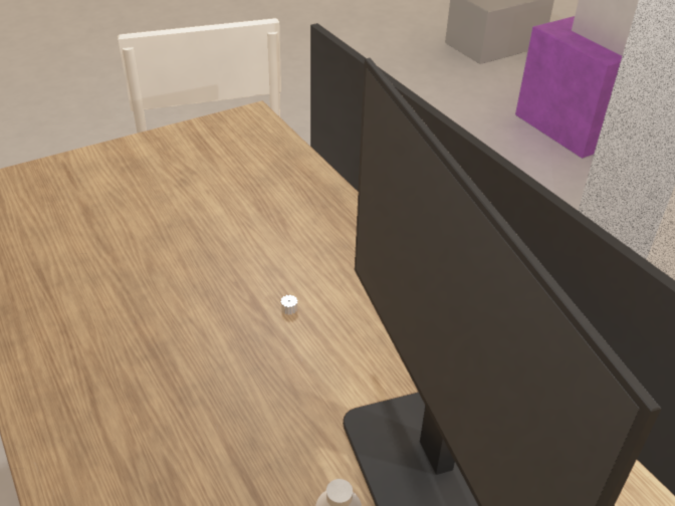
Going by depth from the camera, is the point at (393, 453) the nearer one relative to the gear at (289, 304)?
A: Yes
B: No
A
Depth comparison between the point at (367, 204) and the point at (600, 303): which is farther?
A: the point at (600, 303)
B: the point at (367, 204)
A
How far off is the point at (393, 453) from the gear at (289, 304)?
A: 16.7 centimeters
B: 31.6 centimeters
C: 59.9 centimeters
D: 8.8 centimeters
B
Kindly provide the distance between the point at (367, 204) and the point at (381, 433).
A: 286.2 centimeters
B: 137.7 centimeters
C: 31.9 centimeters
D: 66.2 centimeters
C
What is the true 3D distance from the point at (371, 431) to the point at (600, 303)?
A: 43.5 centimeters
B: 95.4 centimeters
A
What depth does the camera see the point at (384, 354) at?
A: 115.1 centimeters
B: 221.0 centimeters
A
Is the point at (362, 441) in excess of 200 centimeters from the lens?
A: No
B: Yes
A
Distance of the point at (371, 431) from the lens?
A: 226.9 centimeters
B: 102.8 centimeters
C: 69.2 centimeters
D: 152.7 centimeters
B
